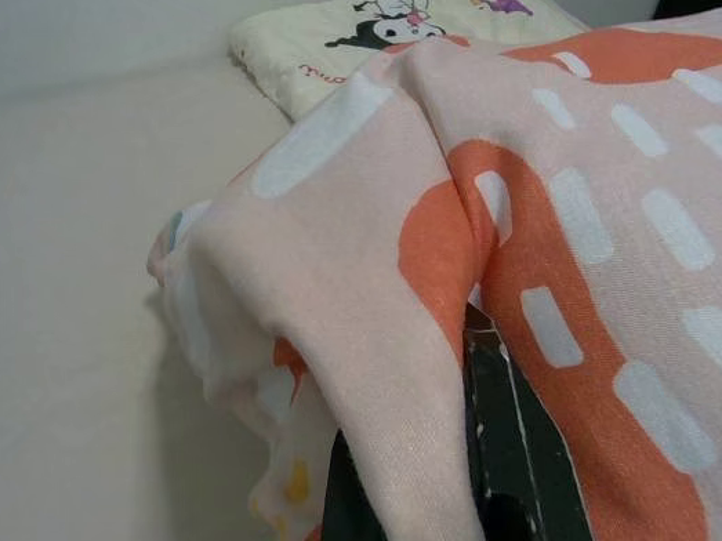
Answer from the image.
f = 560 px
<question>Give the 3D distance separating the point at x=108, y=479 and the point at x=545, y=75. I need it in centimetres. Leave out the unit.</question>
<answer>42.4</answer>
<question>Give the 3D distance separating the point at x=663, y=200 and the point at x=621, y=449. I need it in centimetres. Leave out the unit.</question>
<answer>4.7</answer>
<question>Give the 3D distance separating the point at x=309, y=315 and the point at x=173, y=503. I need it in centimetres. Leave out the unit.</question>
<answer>38.3</answer>
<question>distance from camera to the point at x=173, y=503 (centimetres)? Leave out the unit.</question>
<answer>41.0</answer>
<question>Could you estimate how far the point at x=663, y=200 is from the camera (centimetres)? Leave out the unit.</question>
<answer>10.0</answer>
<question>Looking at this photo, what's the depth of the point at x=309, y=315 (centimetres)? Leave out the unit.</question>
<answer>8.6</answer>
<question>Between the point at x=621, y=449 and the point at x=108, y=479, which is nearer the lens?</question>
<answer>point at x=621, y=449</answer>
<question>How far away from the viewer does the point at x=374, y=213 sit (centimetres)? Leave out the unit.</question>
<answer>10.4</answer>
